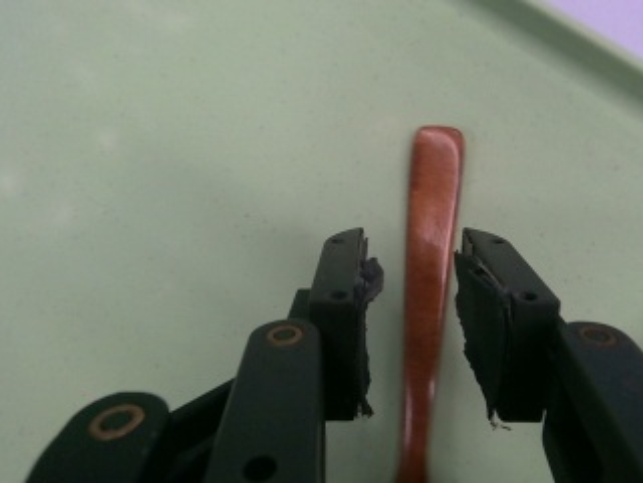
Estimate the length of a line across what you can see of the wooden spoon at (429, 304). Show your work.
True span ≈ 1.3 cm
Edge pixels: (404, 302), (446, 306)
Span in the image = √((446 - 404)² + (306 - 302)²) = 42 px
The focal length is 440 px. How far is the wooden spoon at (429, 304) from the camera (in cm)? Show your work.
Depth = focal length · true span / span in the image = 440 · 1.3 / 42 = 13.6 cm
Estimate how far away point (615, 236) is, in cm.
13.2
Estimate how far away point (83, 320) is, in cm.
15.4
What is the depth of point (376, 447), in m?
0.140
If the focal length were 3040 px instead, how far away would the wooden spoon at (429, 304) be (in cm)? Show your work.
Depth = focal length · true span / span in the image = 3040 · 1.3 / 42 = 94.1 cm
